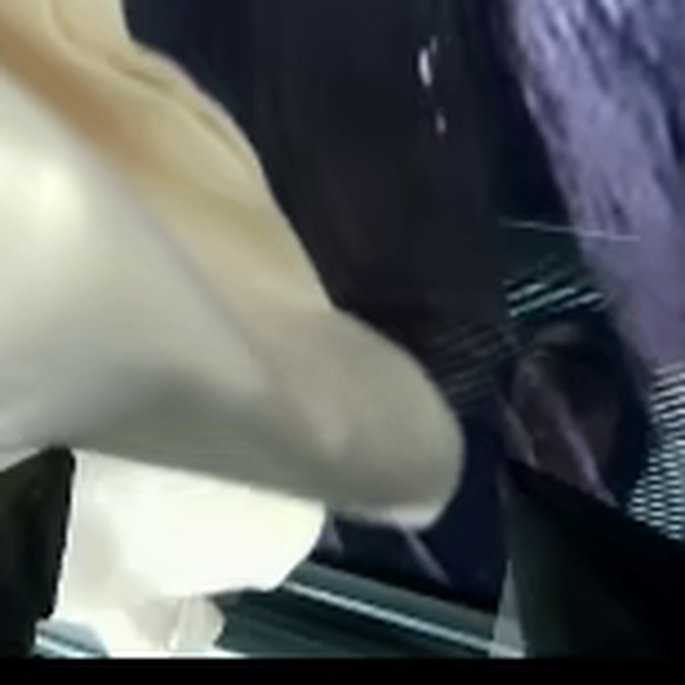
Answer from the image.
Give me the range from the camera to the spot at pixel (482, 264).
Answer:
about 16.8 cm
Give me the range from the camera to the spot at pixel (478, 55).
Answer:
about 14.4 cm
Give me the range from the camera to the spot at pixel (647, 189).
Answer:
about 14.7 cm
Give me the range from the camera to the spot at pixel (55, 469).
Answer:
about 14.9 cm
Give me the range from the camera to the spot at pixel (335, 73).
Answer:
about 15.5 cm
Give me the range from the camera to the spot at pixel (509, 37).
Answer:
about 14.0 cm
